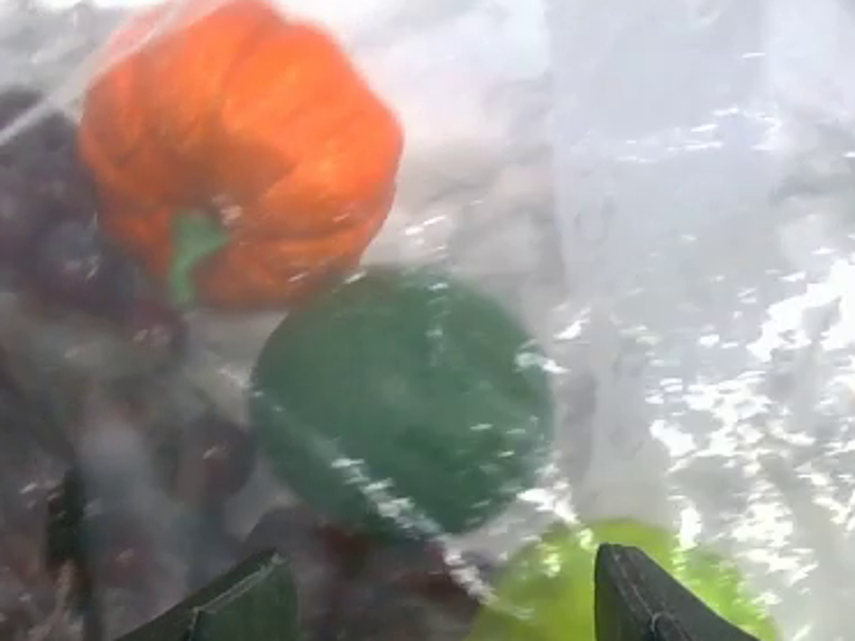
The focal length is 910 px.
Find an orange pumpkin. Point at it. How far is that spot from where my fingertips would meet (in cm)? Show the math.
Where the fingertips would meet: at (443, 565), depth: about 14.9 cm
Orange pumpkin: at (240, 151), depth: about 19.9 cm
Ahead = object depth - fingertip depth = 19.9 - 14.9 = 5.0 cm
Right of the fingertips: about -4.7 cm
Down from the fingertips: about -8.5 cm
Straight-line distance = sqrt(ahead^2 + right^2 + down^2) = sqrt(5.0^2 + (-4.7)^2 + (-8.5)^2) = 10.9 cm
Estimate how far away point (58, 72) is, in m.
0.272
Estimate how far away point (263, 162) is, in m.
0.199
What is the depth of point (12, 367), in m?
0.209
